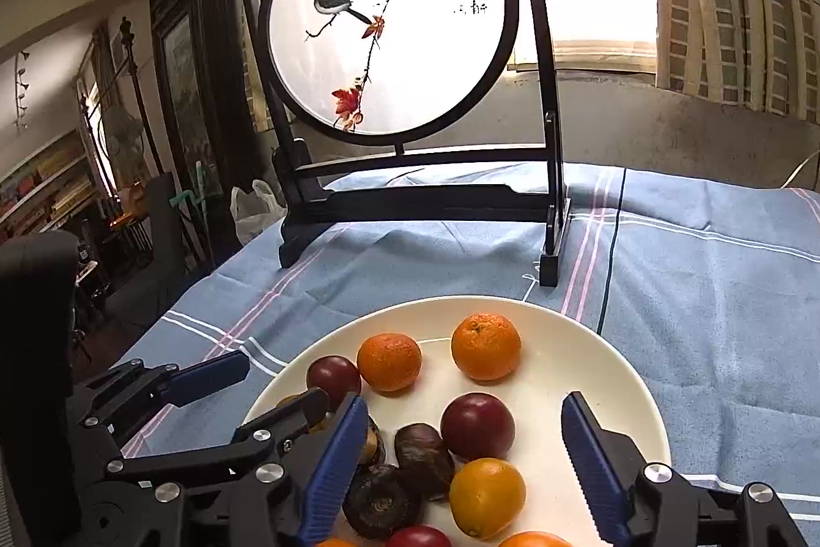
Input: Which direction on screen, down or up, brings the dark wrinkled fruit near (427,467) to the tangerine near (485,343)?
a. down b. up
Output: b
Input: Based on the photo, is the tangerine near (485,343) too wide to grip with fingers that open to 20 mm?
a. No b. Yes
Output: b
